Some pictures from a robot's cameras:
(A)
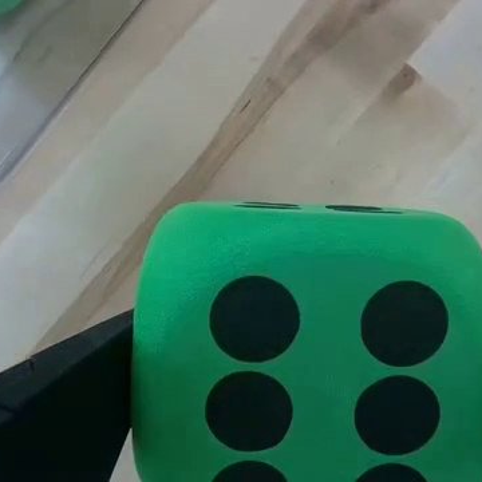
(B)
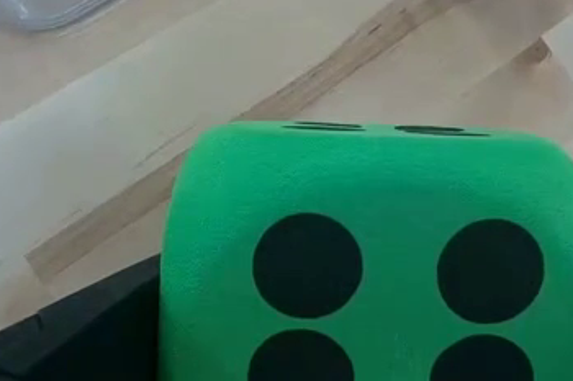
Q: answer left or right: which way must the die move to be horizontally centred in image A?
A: left
